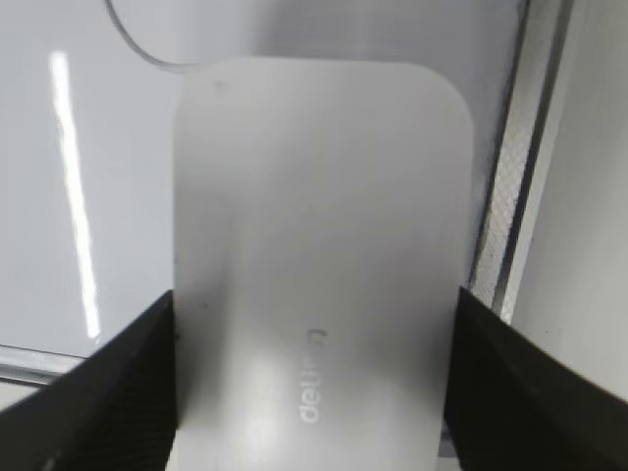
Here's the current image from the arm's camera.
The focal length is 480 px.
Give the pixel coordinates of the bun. I don't see any bun in this image.
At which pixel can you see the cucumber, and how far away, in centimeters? This image doesn't seem to have a cucumber in it.
